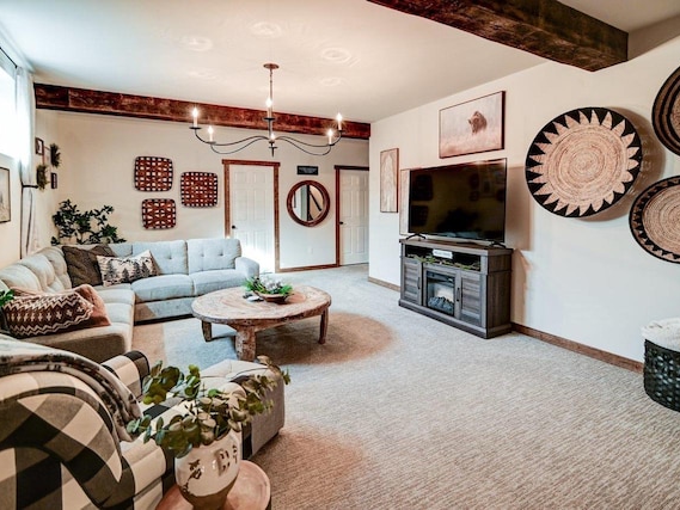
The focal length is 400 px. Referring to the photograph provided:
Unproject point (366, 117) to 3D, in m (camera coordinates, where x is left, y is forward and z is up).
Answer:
(-0.41, 6.21, 2.14)

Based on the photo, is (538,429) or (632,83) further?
(632,83)

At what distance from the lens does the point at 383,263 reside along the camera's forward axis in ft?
21.0

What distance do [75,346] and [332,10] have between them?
279 cm

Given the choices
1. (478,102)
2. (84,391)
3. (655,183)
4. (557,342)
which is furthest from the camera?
(478,102)

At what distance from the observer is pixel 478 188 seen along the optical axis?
4157 millimetres

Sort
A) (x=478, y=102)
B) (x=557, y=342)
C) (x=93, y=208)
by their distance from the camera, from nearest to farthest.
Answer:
(x=557, y=342) < (x=478, y=102) < (x=93, y=208)

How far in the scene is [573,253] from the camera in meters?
3.62

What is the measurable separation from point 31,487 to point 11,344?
1.23 ft

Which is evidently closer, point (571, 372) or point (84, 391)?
point (84, 391)

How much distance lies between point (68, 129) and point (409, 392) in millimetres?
5799

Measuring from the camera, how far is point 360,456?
2.10 m

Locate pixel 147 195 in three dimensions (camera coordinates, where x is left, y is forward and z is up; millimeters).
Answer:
(2967, 6178, 921)

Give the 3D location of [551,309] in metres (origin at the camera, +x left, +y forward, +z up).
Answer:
(-2.03, 3.82, -0.53)

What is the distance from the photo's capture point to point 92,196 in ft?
19.1

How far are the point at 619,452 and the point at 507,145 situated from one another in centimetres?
305

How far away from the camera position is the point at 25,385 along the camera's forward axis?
0.91 meters

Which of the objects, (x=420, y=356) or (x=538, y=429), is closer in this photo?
(x=538, y=429)

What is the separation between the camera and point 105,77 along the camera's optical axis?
14.4ft

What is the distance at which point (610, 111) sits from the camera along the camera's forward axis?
10.4 feet

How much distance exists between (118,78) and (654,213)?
5.26 meters

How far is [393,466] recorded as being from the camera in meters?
2.02

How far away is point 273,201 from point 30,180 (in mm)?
3843
